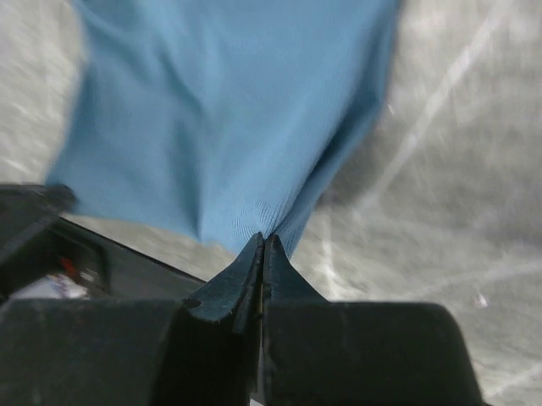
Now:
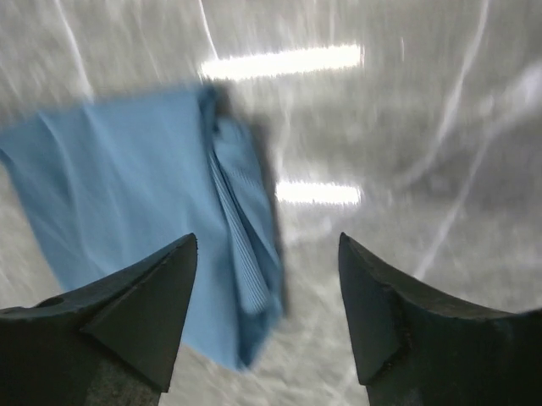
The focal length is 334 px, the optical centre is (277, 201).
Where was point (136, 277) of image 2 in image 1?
on the gripper
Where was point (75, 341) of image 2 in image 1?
on the gripper
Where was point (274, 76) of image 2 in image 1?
out of view
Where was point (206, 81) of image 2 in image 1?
out of view
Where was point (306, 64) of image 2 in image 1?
out of view
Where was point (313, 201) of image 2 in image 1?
out of view
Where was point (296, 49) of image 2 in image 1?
out of view
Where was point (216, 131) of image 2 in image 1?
out of view
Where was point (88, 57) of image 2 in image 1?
out of view
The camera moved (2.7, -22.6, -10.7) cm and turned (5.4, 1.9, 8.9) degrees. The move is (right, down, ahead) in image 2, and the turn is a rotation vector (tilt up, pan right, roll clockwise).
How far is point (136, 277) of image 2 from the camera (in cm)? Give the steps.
Match in image 1: it moves with the camera, so can't triangulate
Depth ≈ 9.4 cm
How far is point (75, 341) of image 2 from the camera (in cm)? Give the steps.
Match in image 1: it moves with the camera, so can't triangulate
Depth ≈ 6.2 cm
